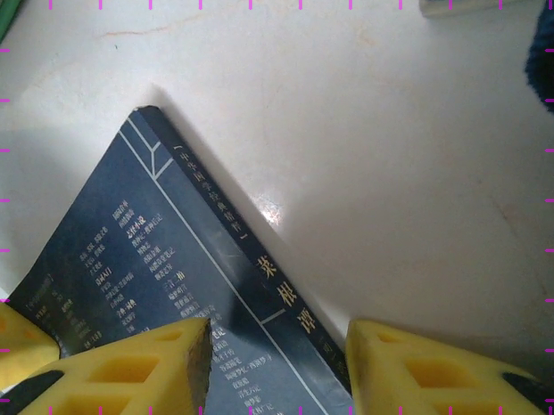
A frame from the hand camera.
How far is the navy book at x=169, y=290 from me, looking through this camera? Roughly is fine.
Approximately 11 centimeters

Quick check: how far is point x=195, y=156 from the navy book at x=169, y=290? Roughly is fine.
Approximately 4 centimeters

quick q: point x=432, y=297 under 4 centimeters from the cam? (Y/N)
N

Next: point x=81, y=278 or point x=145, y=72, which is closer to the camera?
Point x=145, y=72

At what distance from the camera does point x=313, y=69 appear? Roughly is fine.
Approximately 8 centimeters

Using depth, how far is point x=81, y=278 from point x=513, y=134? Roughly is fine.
Approximately 14 centimeters

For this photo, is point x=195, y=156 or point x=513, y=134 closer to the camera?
Point x=513, y=134

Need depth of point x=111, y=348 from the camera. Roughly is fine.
Approximately 7 centimeters

